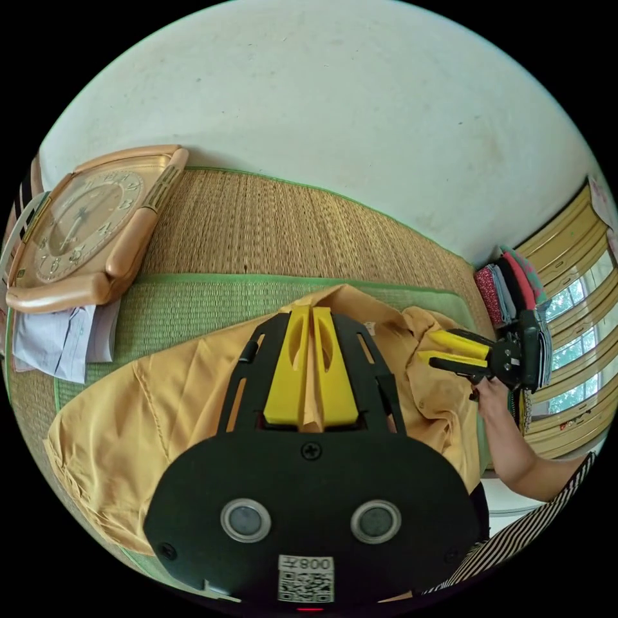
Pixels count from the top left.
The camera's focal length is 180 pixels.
From the lens, the spot at [356, 183] is about 22.3 inches away.
Comparing the spot at [438, 252] and the spot at [192, 366], the smaller distance from the camera belongs to the spot at [192, 366].
Of the two, the spot at [294, 180] and the spot at [290, 241], the farther is the spot at [294, 180].
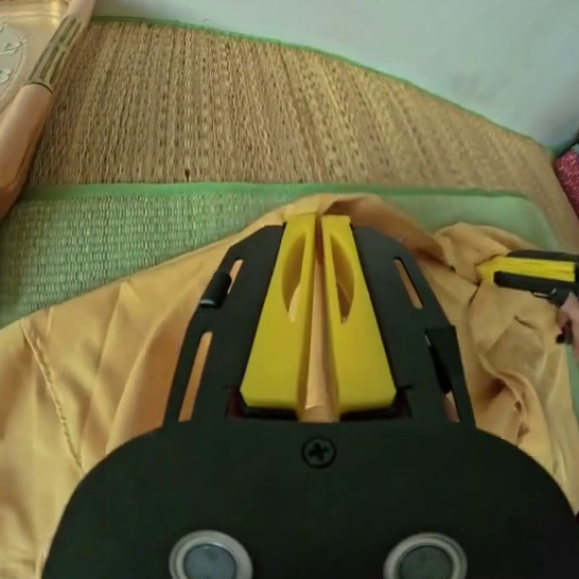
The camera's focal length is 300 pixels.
From the lens, the spot at [288, 471] is about 2.1 inches away.
Comparing the spot at [101, 385] and the spot at [146, 189], the smaller distance from the camera belongs to the spot at [101, 385].
Of the two, the spot at [84, 121] and the spot at [102, 310], the farther is the spot at [84, 121].
